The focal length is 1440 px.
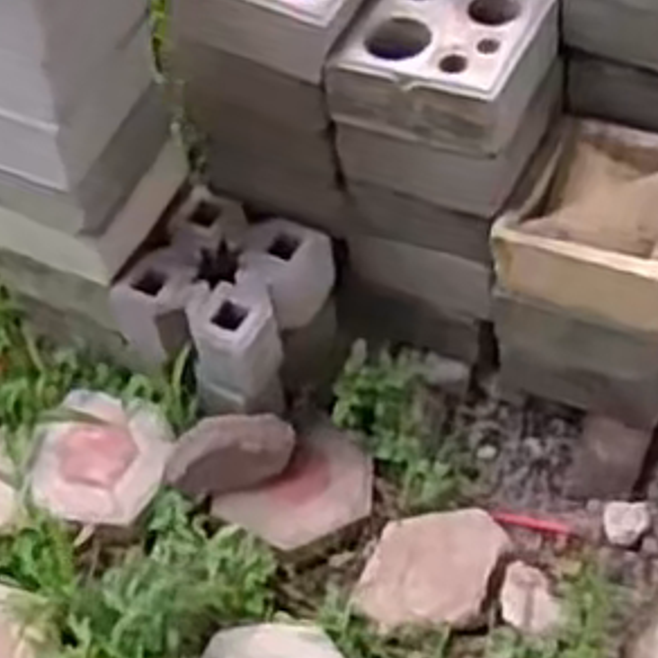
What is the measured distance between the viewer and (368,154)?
1635mm

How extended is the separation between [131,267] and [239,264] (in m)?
0.137

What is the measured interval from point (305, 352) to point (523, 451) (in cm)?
30.2

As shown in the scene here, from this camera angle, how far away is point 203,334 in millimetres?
1677

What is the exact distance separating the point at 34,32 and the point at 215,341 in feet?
1.394

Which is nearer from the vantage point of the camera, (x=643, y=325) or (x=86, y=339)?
(x=643, y=325)

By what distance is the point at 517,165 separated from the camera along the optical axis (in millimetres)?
1620

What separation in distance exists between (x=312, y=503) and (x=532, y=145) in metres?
0.505

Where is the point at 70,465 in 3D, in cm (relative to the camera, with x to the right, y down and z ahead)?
(-32.1, 17.0, 177.9)

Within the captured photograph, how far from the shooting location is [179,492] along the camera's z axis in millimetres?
1751

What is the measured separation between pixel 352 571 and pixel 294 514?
0.104 m

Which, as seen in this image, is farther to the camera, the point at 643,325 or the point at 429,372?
the point at 429,372

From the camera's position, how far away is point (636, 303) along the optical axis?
1.570 metres

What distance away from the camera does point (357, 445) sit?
1.776m

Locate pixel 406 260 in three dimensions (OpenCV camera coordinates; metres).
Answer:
(0.093, -0.083, 1.730)

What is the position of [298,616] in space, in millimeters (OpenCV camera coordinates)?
(-35, 334, 1662)

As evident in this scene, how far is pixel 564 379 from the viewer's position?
1.748 meters

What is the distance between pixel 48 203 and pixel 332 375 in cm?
43.0

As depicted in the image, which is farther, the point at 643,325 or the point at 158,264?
the point at 158,264

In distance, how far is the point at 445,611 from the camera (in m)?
1.648

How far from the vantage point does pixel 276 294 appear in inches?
67.60
